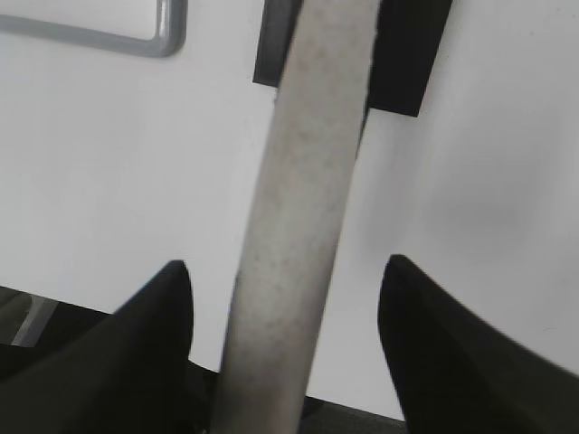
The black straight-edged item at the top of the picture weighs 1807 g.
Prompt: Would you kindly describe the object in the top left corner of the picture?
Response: A pale tray-like object with a grey rim

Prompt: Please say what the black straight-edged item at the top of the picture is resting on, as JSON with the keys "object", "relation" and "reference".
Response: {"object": "black straight-edged item", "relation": "on", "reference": "white surface"}

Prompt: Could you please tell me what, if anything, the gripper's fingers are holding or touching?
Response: The fingers don't appear to be holding anything, as there is a visible gap on each side between them and the long, mottled grey object.

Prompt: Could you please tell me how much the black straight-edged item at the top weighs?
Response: The black straight-edged item weighs 1807 g.

Prompt: Could you check if the spot at (307, 181) is closer to the camera than 4cm?
Response: no

Prompt: distance camera the point at (260, 31)
Response: 20.0cm

